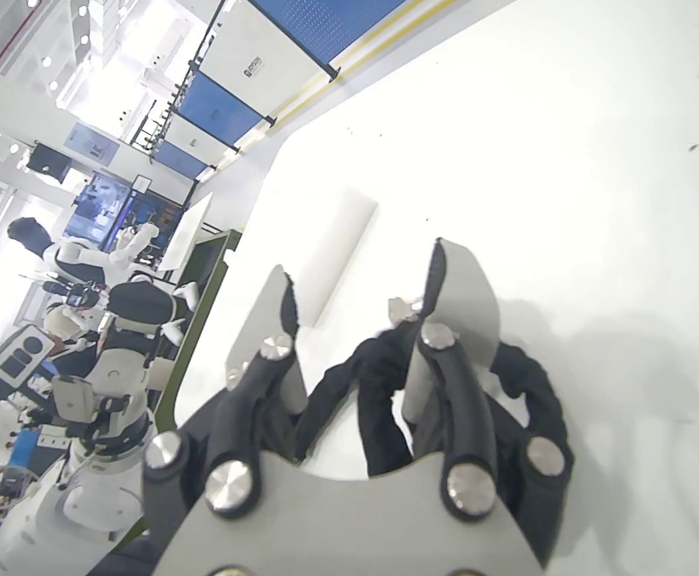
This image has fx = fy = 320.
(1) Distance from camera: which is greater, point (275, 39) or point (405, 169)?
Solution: point (275, 39)
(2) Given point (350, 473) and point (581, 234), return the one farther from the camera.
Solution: point (350, 473)
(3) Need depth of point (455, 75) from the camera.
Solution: 12.9 in
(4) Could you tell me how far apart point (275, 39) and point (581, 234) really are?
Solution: 140.8 in
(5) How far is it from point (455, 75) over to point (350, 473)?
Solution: 15.7 in
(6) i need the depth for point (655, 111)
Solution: 6.8 in
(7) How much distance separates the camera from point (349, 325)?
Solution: 12.2 in
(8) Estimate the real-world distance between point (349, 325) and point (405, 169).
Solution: 6.9 in
